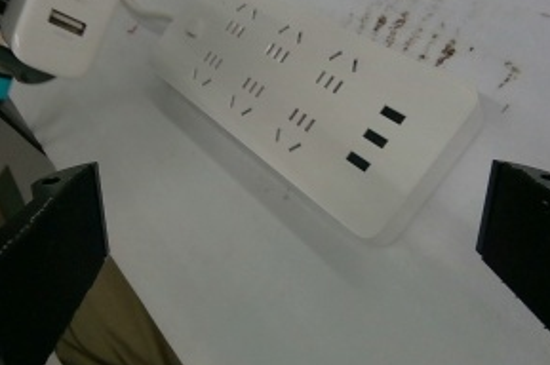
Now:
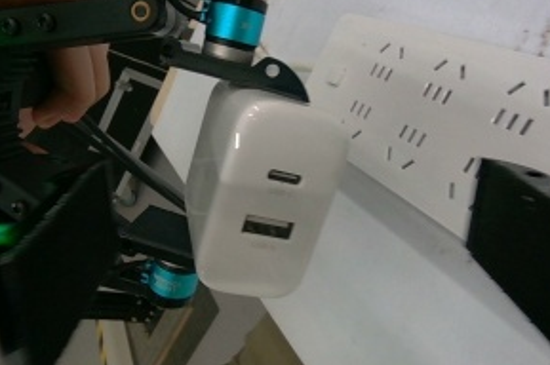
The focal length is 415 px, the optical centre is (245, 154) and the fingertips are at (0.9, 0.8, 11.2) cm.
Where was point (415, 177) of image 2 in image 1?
[253, 124]
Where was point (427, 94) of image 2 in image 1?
[269, 52]
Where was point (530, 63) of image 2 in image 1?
[348, 38]
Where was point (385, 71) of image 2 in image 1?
[238, 28]
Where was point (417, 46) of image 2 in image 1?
[268, 11]
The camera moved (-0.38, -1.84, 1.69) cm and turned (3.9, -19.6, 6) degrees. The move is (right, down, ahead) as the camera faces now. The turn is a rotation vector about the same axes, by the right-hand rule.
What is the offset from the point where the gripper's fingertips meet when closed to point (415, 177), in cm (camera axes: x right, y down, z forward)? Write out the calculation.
Same point in image 1: (253, 124)
Lens distortion: small
Without the rotation = (253, 124) rotated by (-3.9, 19.6, -6) degrees = (399, 143)
Disparity in y = 143 - 177 = -34 px
Pixels from centre = 143 - 154 = -11 px
Depth = (focal length * move down - pixels from centre * move ahead) / disparity = (415 * (-1.84) - (-11) * 1.69) / (-34) = (-763.6 - (-18.59)) / (-34) = -745.01 / (-34) = 21.9 cm
Right of the camera = (x - centre x) * depth / focal length = (415 - 245) * 21.9 / 415 = 9.0 cm
Down from the camera = (y - centre y) * depth / focal length = (177 - 154) * 21.9 / 415 = 1.2 cm
From the fingertips = (right, down, depth) - fingertips = (9.0, 1.2, 21.9) - (0.9, 0.8, 11.2) = (8.1, 0.4, 10.7) cm
Would closing now pinch that exact spot? no
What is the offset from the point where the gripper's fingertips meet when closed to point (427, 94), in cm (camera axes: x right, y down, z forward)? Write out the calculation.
Same point in image 1: (269, 52)
Lens distortion: small
Without the rotation = (269, 52) rotated by (-3.9, 19.6, -6) degrees = (408, 65)
Disparity in y = 65 - 94 = -29 px
Pixels from centre = 65 - 154 = -89 px
Depth = (focal length * move down - pixels from centre * move ahead) / disparity = (415 * (-1.84) - (-89) * 1.69) / (-29) = (-763.6 - (-150.41)) / (-29) = -613.19 / (-29) = 21.1 cm
Right of the camera = (x - centre x) * depth / focal length = (427 - 245) * 21.1 / 415 = 9.3 cm
Down from the camera = (y - centre y) * depth / focal length = (94 - 154) * 21.1 / 415 = -3.1 cm
From the fingertips = (right, down, depth) - fingertips = (9.3, -3.1, 21.1) - (0.9, 0.8, 11.2) = (8.4, -3.9, 9.9) cm
Would closing now pinch that exact spot? no
